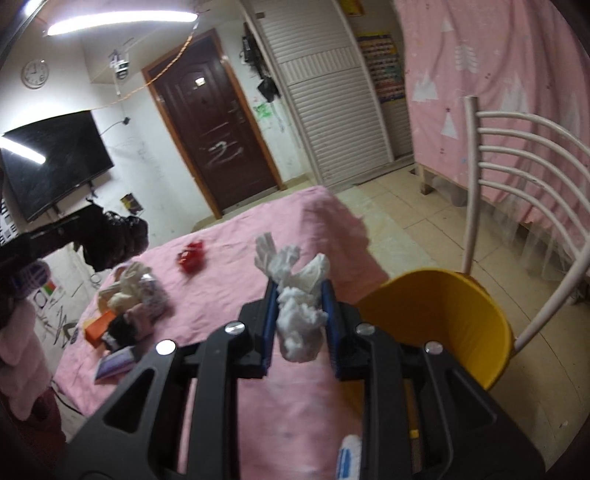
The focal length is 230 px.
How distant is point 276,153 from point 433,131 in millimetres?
1660

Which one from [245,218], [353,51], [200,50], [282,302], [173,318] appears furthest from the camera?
[200,50]

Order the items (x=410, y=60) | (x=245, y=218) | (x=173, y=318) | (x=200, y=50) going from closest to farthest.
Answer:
(x=173, y=318)
(x=245, y=218)
(x=410, y=60)
(x=200, y=50)

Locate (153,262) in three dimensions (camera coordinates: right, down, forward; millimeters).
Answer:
(-292, 59, 388)

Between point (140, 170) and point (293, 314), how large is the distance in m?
2.33

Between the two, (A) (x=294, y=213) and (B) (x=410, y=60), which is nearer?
(A) (x=294, y=213)

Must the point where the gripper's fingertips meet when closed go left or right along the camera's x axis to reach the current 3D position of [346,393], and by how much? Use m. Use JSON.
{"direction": "right", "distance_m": 0.034}

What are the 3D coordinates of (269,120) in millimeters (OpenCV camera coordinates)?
(-300, -1167, 2146)

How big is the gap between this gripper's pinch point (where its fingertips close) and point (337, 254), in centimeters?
17.5

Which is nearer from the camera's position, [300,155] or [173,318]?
[173,318]

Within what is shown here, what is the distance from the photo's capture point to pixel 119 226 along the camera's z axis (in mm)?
136

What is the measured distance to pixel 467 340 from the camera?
0.27 metres

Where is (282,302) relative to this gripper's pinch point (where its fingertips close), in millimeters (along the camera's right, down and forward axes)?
(-9, -4, -26)

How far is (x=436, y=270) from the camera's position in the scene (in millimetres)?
285

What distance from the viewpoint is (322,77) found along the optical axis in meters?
1.49

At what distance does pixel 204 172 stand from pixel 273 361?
2.54 metres

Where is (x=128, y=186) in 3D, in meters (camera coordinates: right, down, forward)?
(-1.447, -0.398, 1.507)

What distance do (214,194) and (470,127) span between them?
8.327 feet

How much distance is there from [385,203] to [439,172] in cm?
50.7

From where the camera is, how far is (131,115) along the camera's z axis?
1743 mm

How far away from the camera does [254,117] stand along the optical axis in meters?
2.10

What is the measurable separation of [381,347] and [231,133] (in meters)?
2.50

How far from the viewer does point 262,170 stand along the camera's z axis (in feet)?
8.00

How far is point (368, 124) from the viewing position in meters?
1.74

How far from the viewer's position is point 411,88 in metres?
1.10

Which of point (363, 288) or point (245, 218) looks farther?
point (245, 218)

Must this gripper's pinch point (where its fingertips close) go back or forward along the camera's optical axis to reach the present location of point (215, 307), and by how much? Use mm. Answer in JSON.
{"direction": "forward", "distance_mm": 94}
